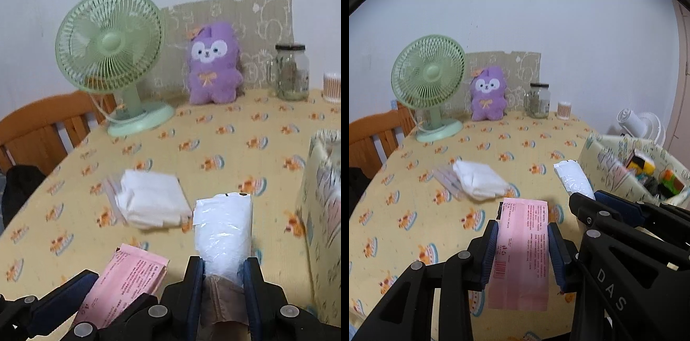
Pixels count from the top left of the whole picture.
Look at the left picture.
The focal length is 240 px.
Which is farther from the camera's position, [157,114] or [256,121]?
[157,114]

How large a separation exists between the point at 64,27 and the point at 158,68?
0.358 metres

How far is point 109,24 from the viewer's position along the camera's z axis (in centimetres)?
38.8

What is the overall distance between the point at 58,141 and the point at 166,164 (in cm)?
70.8

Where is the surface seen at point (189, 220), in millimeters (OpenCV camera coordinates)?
(20, 56, 267)

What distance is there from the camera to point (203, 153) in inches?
15.22

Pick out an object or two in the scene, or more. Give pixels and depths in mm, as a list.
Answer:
- white plastic pack (222,232): 124 mm
- white folded cloth (152,202): 250 mm
- fabric box (339,249): 96 mm

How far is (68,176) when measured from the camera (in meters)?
0.454

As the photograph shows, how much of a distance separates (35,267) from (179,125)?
38.4 cm

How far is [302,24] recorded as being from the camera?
495 millimetres

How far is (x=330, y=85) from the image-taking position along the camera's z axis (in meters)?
0.463

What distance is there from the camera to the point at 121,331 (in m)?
0.071

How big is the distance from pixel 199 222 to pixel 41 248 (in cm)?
27.0

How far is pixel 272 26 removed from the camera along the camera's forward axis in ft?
1.727

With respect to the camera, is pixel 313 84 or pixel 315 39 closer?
pixel 315 39

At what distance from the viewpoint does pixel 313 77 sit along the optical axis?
562mm

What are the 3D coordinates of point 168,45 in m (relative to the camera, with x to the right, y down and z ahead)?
(-0.023, -0.361, 0.641)

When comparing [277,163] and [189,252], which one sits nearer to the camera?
[189,252]
